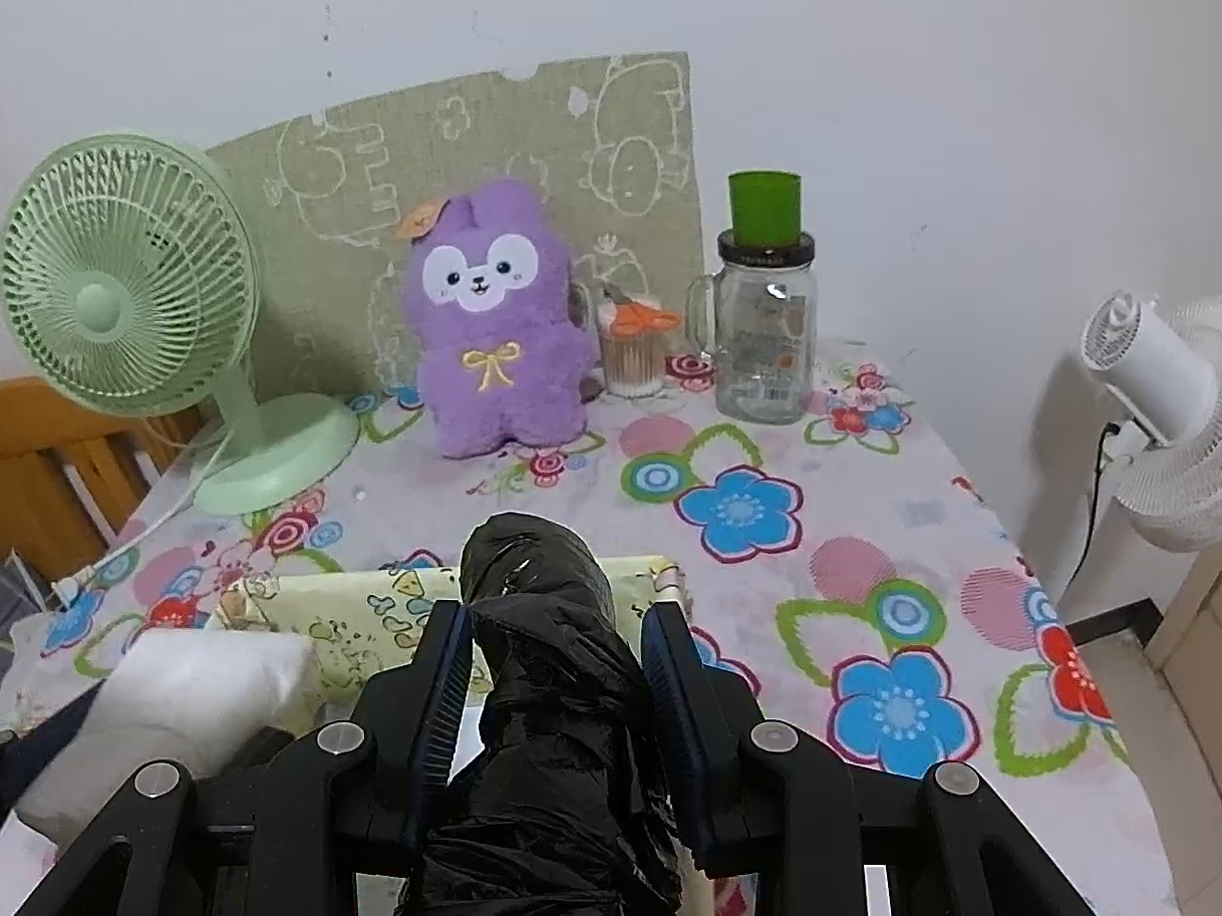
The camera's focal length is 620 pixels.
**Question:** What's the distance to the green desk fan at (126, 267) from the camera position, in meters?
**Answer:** 0.312 m

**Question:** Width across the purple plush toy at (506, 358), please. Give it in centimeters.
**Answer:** 11.9 cm

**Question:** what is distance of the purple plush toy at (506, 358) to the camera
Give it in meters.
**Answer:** 0.451 m

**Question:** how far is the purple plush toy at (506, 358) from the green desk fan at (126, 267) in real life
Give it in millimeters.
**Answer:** 279 mm

